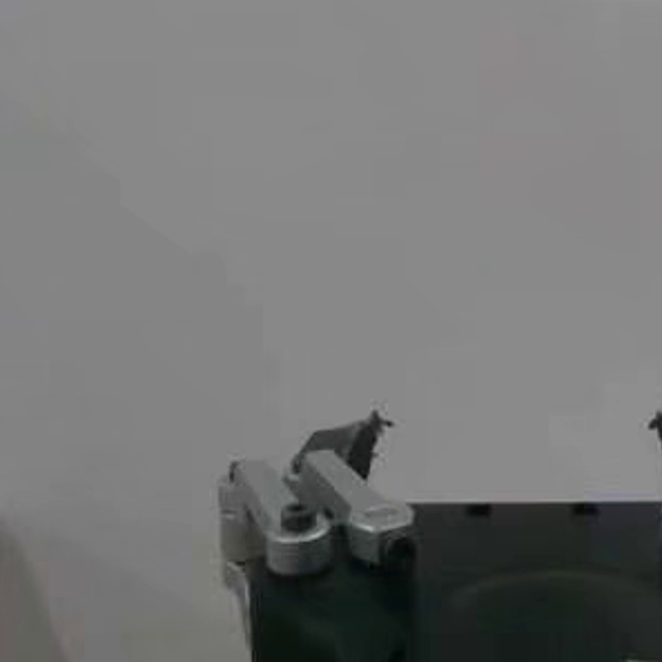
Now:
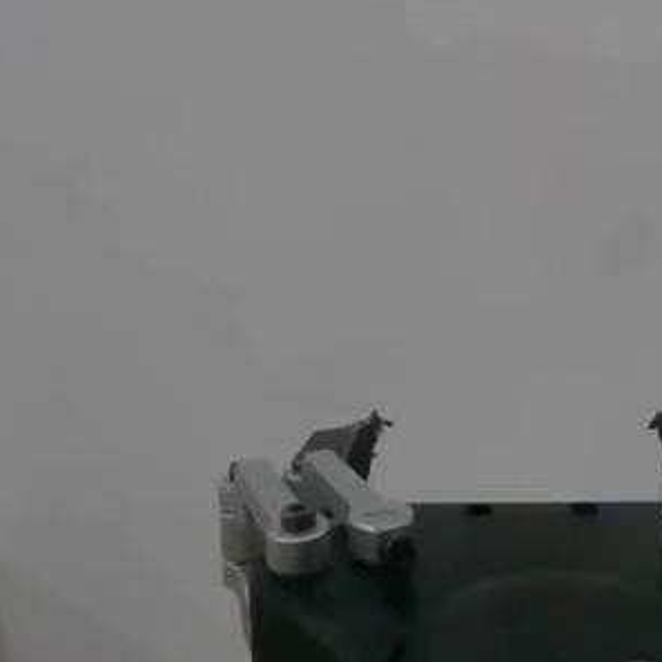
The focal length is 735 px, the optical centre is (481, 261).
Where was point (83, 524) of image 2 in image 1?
[108, 479]
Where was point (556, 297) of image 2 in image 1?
[559, 238]
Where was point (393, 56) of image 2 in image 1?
[386, 3]
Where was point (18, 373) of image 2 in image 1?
[34, 335]
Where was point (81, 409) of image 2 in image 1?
[97, 367]
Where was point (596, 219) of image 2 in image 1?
[596, 159]
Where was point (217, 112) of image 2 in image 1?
[213, 67]
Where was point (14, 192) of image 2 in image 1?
[16, 157]
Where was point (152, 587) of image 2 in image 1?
[179, 536]
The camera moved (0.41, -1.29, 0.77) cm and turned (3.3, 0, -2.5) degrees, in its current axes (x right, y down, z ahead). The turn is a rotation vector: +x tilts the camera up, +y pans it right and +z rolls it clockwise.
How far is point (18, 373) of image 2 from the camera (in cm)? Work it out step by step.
Match in image 1: (34, 335)
Lens distortion: small
With the camera's turn undone = (34, 335) rotated by (-3.3, 0, 2.5) degrees = (27, 358)
Parallax in y = 358 − 373 = -15 px
Pixels from centre = 358 − 261 = 97 px
Depth = (focal length × move down − pixels from centre × move ahead) / parallax = (735 × (-1.29) − 97 × 0.77) / (-15) = (-948.15 − 74.69) / (-15) = -1022.84 / (-15) = 68.2 cm
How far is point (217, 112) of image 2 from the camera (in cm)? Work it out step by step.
Match in image 1: (213, 67)
Lens distortion: small
With the camera's turn undone = (213, 67) rotated by (-3.3, 0, 2.5) degrees = (224, 100)
Parallax in y = 100 − 112 = -12 px
Pixels from centre = 100 − 261 = -161 px
Depth = (focal length × move down − pixels from centre × move ahead) / parallax = (735 × (-1.29) − (-161) × 0.77) / (-12) = (-948.15 − (-123.97)) / (-12) = -824.18 / (-12) = 68.7 cm
